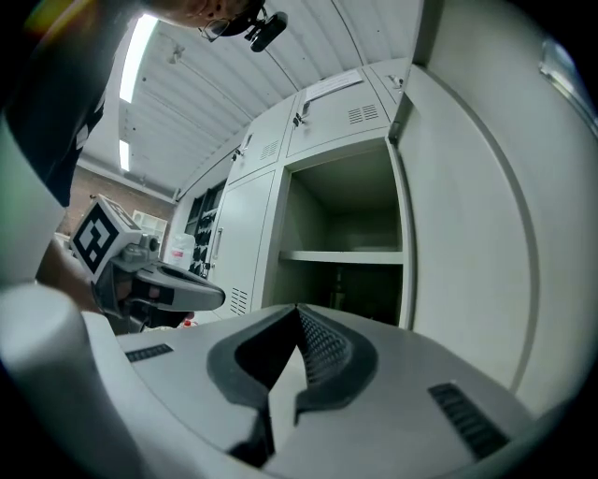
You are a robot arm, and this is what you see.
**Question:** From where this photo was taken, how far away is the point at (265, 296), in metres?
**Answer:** 0.274m

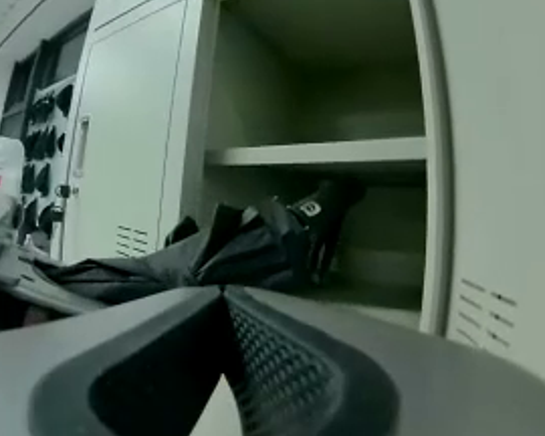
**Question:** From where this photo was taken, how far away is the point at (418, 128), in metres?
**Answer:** 0.568m

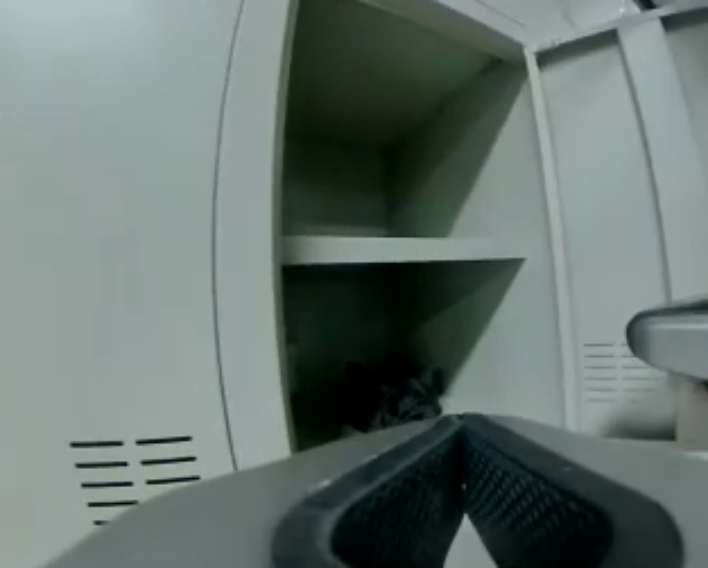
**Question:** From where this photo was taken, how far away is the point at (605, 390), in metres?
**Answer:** 0.260m

